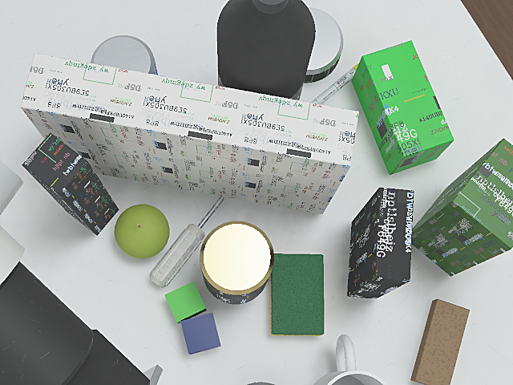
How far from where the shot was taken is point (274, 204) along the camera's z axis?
882 millimetres

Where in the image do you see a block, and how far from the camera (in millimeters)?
(200, 334), 819 millimeters

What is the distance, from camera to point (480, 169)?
0.707 m

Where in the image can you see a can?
[236,261]

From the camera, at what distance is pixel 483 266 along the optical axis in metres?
0.883

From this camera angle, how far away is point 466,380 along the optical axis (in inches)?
33.56

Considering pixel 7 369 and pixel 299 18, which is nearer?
pixel 7 369

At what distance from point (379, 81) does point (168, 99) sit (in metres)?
0.265

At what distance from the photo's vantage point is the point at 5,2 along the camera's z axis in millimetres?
936

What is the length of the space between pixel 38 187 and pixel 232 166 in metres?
0.261

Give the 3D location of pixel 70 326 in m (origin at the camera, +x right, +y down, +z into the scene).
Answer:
(-0.105, 0.076, 0.439)

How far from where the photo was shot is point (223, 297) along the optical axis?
805 mm

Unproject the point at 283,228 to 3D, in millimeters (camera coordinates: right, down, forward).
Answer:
(31, 42, 884)

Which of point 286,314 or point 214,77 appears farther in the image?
point 214,77

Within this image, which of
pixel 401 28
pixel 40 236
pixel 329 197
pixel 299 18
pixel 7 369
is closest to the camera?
pixel 7 369

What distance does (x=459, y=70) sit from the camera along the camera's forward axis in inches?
36.90

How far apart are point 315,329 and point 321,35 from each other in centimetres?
33.7

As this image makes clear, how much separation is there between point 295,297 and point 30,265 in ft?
0.975

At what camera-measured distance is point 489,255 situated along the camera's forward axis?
741 millimetres
